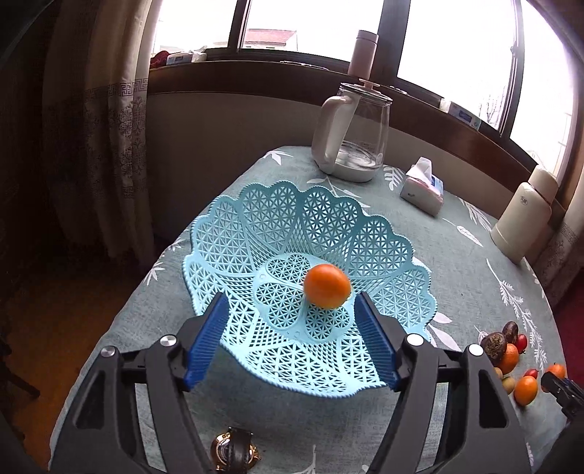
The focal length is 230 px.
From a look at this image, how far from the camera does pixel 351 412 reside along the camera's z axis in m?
0.127

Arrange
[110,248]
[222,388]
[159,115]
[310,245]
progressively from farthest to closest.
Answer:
[110,248] > [159,115] > [310,245] > [222,388]

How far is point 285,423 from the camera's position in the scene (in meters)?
0.118

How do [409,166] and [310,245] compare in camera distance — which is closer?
[310,245]

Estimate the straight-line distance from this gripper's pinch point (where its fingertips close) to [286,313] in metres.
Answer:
0.062

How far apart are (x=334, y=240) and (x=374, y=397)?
6.82 inches

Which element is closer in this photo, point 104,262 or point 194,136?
point 194,136

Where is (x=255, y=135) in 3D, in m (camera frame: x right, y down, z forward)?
(-0.109, -0.327, 0.655)

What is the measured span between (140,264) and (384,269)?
110.2 centimetres

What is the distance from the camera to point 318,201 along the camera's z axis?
0.842ft

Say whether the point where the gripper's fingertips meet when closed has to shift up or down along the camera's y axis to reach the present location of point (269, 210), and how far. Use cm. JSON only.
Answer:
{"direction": "up", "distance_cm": 6.6}

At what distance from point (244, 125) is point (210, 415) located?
72.2 centimetres

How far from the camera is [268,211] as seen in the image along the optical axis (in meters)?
0.238

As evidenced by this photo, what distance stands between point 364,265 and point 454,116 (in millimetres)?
607

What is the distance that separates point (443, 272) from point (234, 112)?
70.2 centimetres

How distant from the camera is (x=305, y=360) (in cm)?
14.9

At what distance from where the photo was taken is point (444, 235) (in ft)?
1.107

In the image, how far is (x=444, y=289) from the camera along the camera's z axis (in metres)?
0.246

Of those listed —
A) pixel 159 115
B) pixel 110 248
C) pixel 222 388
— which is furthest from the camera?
pixel 110 248

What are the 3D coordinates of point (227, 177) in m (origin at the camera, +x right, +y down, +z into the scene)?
(-0.224, -0.219, 0.763)

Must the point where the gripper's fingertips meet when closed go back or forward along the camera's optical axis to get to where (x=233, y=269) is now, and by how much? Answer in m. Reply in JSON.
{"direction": "forward", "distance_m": 0.063}

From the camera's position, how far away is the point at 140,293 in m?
0.167

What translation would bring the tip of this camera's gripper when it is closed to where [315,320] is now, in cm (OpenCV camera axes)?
(2.3, 3.7, 5.7)

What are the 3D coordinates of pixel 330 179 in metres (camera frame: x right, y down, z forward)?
(0.079, -0.115, 0.415)

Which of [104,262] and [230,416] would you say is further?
[104,262]

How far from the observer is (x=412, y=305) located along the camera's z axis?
0.178 metres

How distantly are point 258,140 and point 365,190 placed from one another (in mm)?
414
